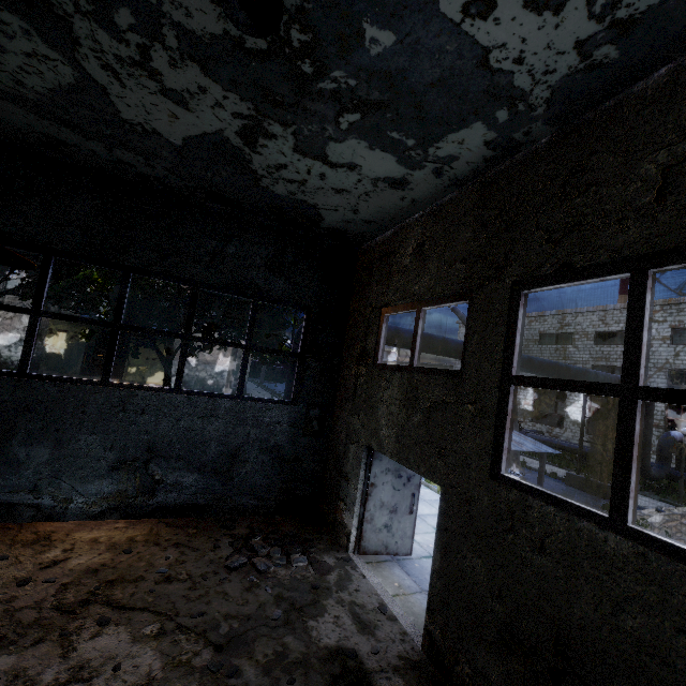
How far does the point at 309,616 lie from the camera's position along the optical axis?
5.04 meters

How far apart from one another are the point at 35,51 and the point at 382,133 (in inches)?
172

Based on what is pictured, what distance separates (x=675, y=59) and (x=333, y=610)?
303 inches

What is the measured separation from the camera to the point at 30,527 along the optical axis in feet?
20.3

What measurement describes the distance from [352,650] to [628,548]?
365 centimetres

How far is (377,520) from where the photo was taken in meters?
7.08

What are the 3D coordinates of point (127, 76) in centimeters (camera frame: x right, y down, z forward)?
(-274, -338, 436)

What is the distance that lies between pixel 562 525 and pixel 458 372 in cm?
222

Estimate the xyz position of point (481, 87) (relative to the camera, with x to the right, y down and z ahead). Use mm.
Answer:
(1512, -2785, 3736)

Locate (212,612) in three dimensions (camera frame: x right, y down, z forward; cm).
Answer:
(-184, 380, 484)

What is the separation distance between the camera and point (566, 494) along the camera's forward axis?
1441 centimetres

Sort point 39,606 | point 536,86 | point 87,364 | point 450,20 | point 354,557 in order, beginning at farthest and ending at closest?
point 87,364 > point 354,557 > point 39,606 > point 536,86 > point 450,20

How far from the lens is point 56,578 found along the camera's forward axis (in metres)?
5.01

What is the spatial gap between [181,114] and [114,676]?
275 inches

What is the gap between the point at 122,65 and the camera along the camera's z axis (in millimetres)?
4195

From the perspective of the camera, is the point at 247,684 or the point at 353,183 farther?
the point at 353,183

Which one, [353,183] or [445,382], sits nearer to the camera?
[445,382]

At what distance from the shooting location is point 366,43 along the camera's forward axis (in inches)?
135

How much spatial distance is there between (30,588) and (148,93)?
6.98m

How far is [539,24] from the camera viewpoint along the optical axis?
3020mm

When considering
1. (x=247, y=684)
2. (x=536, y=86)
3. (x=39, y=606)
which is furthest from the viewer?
(x=39, y=606)

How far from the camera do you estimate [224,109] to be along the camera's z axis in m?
4.69

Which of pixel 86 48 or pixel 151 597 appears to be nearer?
pixel 86 48
